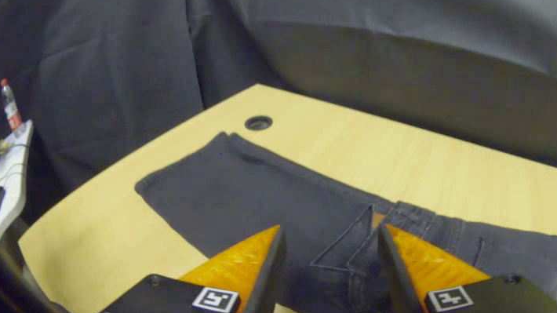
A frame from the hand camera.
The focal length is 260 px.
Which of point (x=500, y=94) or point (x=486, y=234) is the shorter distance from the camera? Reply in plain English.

Point (x=486, y=234).

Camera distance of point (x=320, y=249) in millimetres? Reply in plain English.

About 234 millimetres.

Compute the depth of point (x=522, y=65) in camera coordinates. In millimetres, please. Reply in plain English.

Estimated at 220 millimetres.

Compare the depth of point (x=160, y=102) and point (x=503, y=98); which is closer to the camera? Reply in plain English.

The closer one is point (x=503, y=98).

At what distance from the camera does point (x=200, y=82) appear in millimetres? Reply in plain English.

739 millimetres or so.

